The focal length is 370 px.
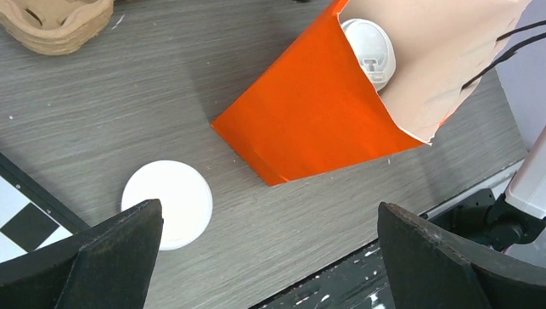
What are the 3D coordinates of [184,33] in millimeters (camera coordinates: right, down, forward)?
(-112, -154, 472)

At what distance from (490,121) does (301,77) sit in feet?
1.87

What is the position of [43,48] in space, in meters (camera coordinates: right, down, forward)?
(-0.218, -0.100, 0.351)

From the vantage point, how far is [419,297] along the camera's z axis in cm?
10.6

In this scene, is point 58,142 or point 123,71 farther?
point 123,71

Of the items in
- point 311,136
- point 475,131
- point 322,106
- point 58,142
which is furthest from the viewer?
point 475,131

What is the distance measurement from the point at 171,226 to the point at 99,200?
86 millimetres

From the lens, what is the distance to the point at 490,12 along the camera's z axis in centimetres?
36.1

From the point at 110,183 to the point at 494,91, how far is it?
71.2cm

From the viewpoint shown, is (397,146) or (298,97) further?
(298,97)

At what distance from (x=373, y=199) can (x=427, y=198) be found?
0.364ft

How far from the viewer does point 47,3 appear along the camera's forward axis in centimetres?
38.0

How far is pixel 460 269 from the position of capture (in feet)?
0.27

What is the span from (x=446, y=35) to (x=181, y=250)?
38.4 cm

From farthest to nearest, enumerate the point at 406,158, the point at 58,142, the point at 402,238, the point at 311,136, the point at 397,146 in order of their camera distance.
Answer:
the point at 406,158, the point at 58,142, the point at 311,136, the point at 397,146, the point at 402,238

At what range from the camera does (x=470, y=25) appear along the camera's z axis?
382 mm

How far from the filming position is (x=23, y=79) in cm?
38.5

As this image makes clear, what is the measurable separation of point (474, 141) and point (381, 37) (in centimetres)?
34.8

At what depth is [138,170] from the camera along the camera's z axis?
14.68 inches

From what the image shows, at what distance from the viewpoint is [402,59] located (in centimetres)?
46.2

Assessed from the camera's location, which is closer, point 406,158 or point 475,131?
point 406,158

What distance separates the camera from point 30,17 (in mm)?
357

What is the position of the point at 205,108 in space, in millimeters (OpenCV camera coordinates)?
(-84, -58, 462)
